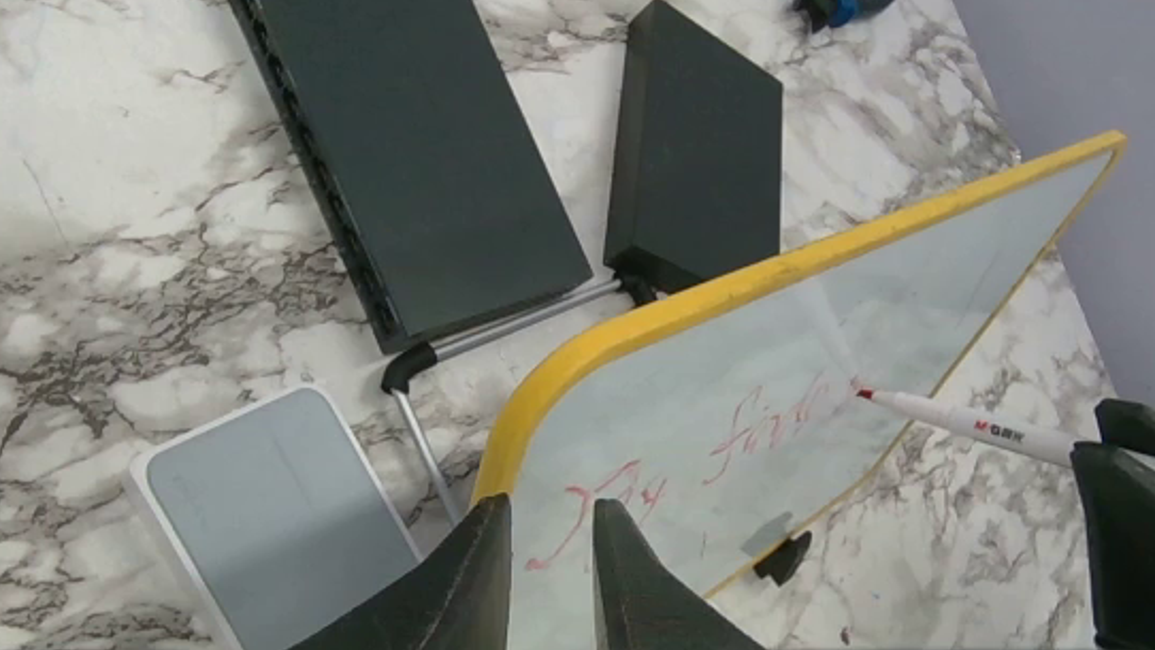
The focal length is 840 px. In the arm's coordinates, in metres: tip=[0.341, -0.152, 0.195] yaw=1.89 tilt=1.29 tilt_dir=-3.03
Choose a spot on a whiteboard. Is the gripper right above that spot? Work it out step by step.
Whiteboard: pixel (725, 429)
Spot straight below the gripper: (296, 608)
Offset right in the image: about 0.070 m
Offset up in the image: about 0.038 m
Image right, in the arm's axes = (cos(yaw), sin(yaw)) = (cos(1.89), sin(1.89)) = (-0.314, 0.949)
Image up, in the arm's axes = (-sin(yaw), cos(yaw)) = (-0.949, -0.314)
Move = offset right * image right + offset up * image up = 0.070 * (-0.314, 0.949) + 0.038 * (-0.949, -0.314) = (-0.058, 0.054) m
New position = tip + move = (0.341, -0.152) + (-0.058, 0.054) = (0.283, -0.098) m
Distance to move = sqrt((-0.058)^2 + 0.054^2) = 0.079 m
Lined up (within 0.02 m)? 0.079 >= 0.02, so no
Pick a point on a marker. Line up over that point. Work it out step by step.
Marker: pixel (1043, 444)
Spot straight below the gripper: (296, 608)
Offset right in the image: about 0.165 m
Offset up in the image: about 0.041 m
Image right, in the arm's axes = (cos(yaw), sin(yaw)) = (cos(1.89), sin(1.89)) = (-0.314, 0.949)
Image up, in the arm's axes = (-sin(yaw), cos(yaw)) = (-0.949, -0.314)
Move = offset right * image right + offset up * image up = 0.165 * (-0.314, 0.949) + 0.041 * (-0.949, -0.314) = (-0.091, 0.144) m
New position = tip + move = (0.341, -0.152) + (-0.091, 0.144) = (0.250, -0.008) m
Distance to move = sqrt((-0.091)^2 + 0.144^2) = 0.170 m
Already lined up (within 0.02 m)? 0.170 >= 0.02, so no
